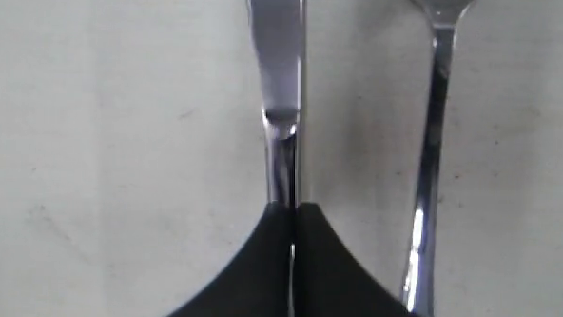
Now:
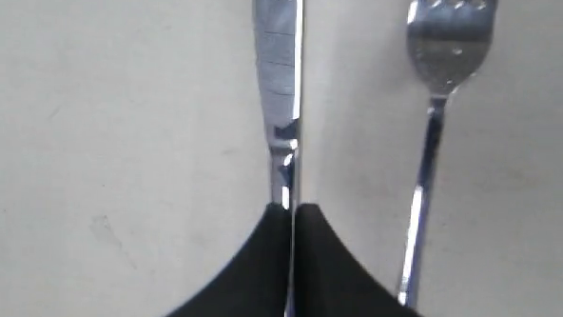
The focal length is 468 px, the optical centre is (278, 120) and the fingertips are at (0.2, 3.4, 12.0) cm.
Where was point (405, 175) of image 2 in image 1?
[408, 125]
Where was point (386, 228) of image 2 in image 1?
[389, 190]
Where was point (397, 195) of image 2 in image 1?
[399, 149]
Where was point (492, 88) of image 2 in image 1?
[501, 9]
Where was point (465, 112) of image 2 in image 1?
[474, 43]
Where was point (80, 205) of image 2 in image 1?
[10, 195]
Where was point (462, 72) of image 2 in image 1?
out of view
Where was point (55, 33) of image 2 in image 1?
out of view
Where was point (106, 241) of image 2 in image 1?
[50, 235]
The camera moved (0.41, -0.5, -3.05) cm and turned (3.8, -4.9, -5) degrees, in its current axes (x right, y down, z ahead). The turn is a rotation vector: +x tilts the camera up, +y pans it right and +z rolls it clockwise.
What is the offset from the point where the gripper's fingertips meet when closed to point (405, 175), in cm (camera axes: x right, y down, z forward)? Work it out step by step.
Match in image 1: (408, 125)
Lens distortion: small
Corrected for the turn = (408, 125) rotated by (-3.8, 4.9, 5) degrees = (450, 170)
Disparity in x = 450 - 405 = 45 px
Pixels from centre = 450 - 278 = 172 px
Depth = (focal length * move right - pixels from centre * move ahead) / disparity = (468 * 0.41 - 172 * (-3.05)) / 45 = (191.88 - (-524.6)) / 45 = 716.48 / 45 = 15.9 cm
Right of the camera = (x - centre x) * depth / focal length = (405 - 278) * 15.9 / 468 = 4.3 cm
Down from the camera = (y - centre y) * depth / focal length = (175 - 120) * 15.9 / 468 = 1.9 cm
Offset = (right, down, depth) - fingertips = (4.3, 1.9, 15.9) - (0.2, 3.4, 12.0) = (4.1, -1.5, 3.9) cm
Would the fingertips close on that exact spot? no
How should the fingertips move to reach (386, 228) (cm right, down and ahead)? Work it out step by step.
Match in image 1: (389, 190)
Lens distortion: small
Corrected for the turn = (389, 190) rotated by (-3.8, 4.9, 5) degrees = (426, 236)
Disparity in x = 426 - 386 = 40 px
Pixels from centre = 426 - 278 = 148 px
Depth = (focal length * move right - pixels from centre * move ahead) / disparity = (468 * 0.41 - 148 * (-3.05)) / 40 = (191.88 - (-451.4)) / 40 = 643.28 / 40 = 16.1 cm
Right of the camera = (x - centre x) * depth / focal length = (386 - 278) * 16.1 / 468 = 3.7 cm
Down from the camera = (y - centre y) * depth / focal length = (228 - 120) * 16.1 / 468 = 3.7 cm
Offset = (right, down, depth) - fingertips = (3.7, 3.7, 16.1) - (0.2, 3.4, 12.0) = (3.5, 0.3, 4.1) cm
Would the fingertips close on that exact spot? no
